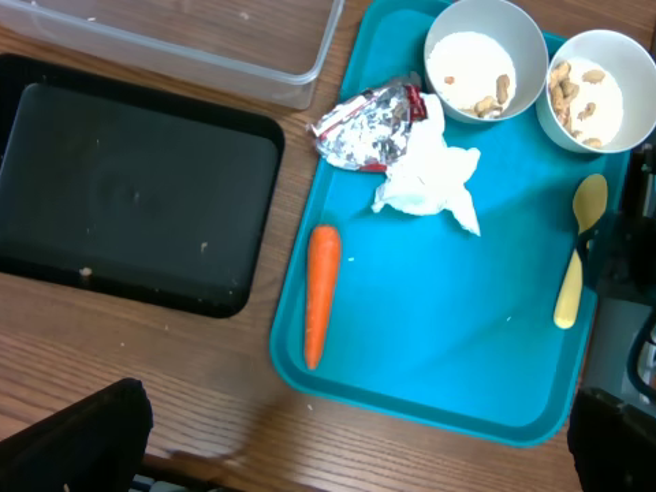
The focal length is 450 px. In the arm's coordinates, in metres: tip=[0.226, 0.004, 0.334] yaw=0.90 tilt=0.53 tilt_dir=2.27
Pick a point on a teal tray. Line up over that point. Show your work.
Teal tray: at (448, 356)
Going straight down, the gripper lands at: (319, 303)
Gap right in the picture ≈ 0.128 m
Gap up in the picture ≈ -0.053 m
Picture right, in the arm's axes = (cos(yaw), sin(yaw)) = (cos(0.90), sin(0.90)) = (0.622, 0.783)
Picture up, in the arm's axes = (-sin(yaw), cos(yaw)) = (-0.783, 0.622)
Move = gap right × picture right + gap up × picture up = 0.128 × (0.622, 0.783) + (-0.053) × (-0.783, 0.622) = (0.121, 0.067) m
Goal = tip + move = (0.226, 0.004) + (0.121, 0.067) = (0.347, 0.071) m
Length of the move = √(0.121² + 0.067²) = 0.138 m
Lined up to begin with (within 0.02 m)? 0.138 ≥ 0.02, so no
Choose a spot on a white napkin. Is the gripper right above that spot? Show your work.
White napkin: at (424, 190)
Going straight down, the gripper lands at: (319, 303)
Gap right in the picture ≈ 0.095 m
Gap up in the picture ≈ 0.106 m
Picture right, in the arm's axes = (cos(yaw), sin(yaw)) = (cos(0.90), sin(0.90)) = (0.622, 0.783)
Picture up, in the arm's axes = (-sin(yaw), cos(yaw)) = (-0.783, 0.622)
Move = gap right × picture right + gap up × picture up = 0.095 × (0.622, 0.783) + 0.106 × (-0.783, 0.622) = (-0.024, 0.140) m
Goal = tip + move = (0.226, 0.004) + (-0.024, 0.140) = (0.202, 0.144) m
Length of the move = √((-0.024)² + 0.140²) = 0.142 m
Lined up (within 0.02 m)? 0.142 ≥ 0.02, so no
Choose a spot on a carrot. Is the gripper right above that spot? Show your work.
Carrot: at (324, 246)
Going straight down, the gripper lands at: (319, 303)
Gap right in the picture ≈ 0.003 m
Gap up in the picture ≈ 0.052 m
Picture right, in the arm's axes = (cos(yaw), sin(yaw)) = (cos(0.90), sin(0.90)) = (0.622, 0.783)
Picture up, in the arm's axes = (-sin(yaw), cos(yaw)) = (-0.783, 0.622)
Move = gap right × picture right + gap up × picture up = 0.003 × (0.622, 0.783) + 0.052 × (-0.783, 0.622) = (-0.039, 0.035) m
Goal = tip + move = (0.226, 0.004) + (-0.039, 0.035) = (0.187, 0.039) m
Length of the move = √((-0.039)² + 0.035²) = 0.052 m
Lined up (within 0.02 m)? 0.052 ≥ 0.02, so no
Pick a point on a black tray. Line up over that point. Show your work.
Black tray: at (108, 192)
Going straight down, the gripper lands at: (319, 303)
Gap right in the picture ≈ -0.201 m
Gap up in the picture ≈ 0.104 m
Picture right, in the arm's axes = (cos(yaw), sin(yaw)) = (cos(0.90), sin(0.90)) = (0.622, 0.783)
Picture up, in the arm's axes = (-sin(yaw), cos(yaw)) = (-0.783, 0.622)
Move = gap right × picture right + gap up × picture up = -0.201 × (0.622, 0.783) + 0.104 × (-0.783, 0.622) = (-0.206, -0.093) m
Goal = tip + move = (0.226, 0.004) + (-0.206, -0.093) = (0.020, -0.089) m
Length of the move = √((-0.206)² + (-0.093)²) = 0.226 m
Lined up to begin with (within 0.02 m)? 0.226 ≥ 0.02, so no
